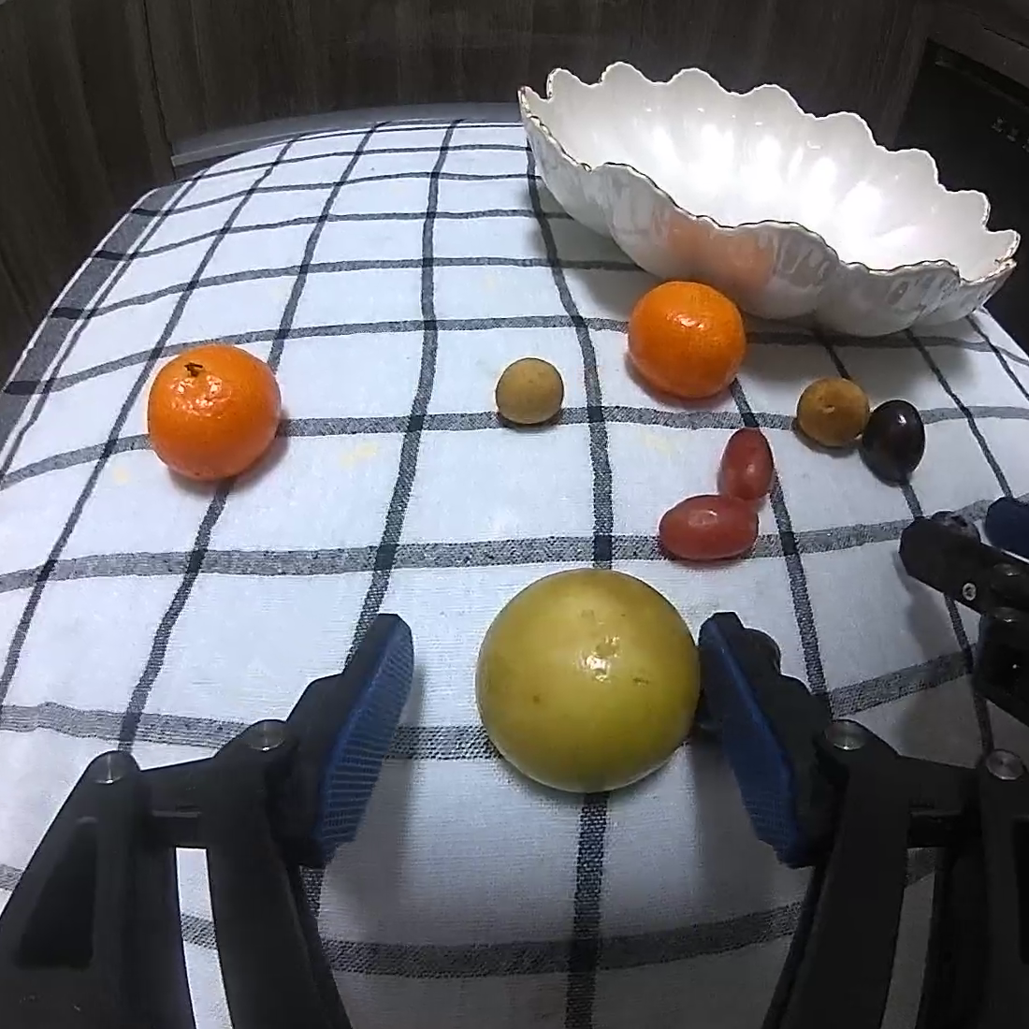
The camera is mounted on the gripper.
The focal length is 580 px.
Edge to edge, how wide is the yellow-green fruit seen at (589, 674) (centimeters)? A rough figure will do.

Best guess: 4 centimeters.

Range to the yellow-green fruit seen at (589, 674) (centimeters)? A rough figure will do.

10 centimeters, roughly.

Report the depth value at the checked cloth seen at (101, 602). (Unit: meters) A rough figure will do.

It's roughly 0.13 meters from the lens.

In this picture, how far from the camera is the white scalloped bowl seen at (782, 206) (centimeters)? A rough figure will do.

It's about 33 centimeters away.

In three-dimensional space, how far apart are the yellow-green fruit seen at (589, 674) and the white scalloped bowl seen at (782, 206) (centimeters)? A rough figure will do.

~35 centimeters

